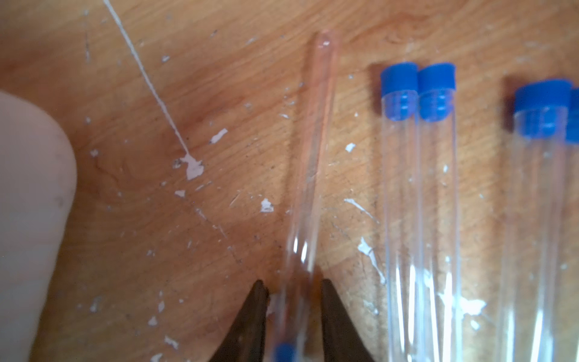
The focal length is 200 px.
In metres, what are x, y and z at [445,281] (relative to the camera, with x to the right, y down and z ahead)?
(0.070, 0.046, 0.093)

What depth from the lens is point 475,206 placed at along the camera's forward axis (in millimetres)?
94

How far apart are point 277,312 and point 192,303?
0.04 meters

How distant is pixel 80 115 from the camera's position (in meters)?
0.11

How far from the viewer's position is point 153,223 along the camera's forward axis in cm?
10.5

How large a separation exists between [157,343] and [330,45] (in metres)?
0.17

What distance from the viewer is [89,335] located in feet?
0.34

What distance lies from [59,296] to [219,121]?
11.9 cm

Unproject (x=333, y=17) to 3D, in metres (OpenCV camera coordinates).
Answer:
(0.021, -0.077, 0.106)

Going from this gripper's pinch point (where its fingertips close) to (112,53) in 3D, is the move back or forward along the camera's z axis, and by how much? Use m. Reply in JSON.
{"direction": "forward", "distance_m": 0.019}

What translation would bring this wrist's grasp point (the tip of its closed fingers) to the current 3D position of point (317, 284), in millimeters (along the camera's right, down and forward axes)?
(11, -2, 2)

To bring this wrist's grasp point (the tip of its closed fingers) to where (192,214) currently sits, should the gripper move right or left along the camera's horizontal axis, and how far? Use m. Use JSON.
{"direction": "left", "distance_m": 0.052}

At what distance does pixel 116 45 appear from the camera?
0.12 metres

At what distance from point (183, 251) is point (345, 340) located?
0.08 meters

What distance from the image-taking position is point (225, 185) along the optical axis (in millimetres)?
104

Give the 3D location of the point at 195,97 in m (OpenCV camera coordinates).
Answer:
(-0.052, -0.039, 0.109)

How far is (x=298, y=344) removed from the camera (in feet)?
0.31

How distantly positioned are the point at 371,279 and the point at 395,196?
0.04 metres

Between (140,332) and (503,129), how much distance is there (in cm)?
20.0

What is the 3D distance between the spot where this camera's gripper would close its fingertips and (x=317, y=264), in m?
0.02

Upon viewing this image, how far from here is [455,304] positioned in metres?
0.09

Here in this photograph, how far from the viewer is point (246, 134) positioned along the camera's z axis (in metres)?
0.10
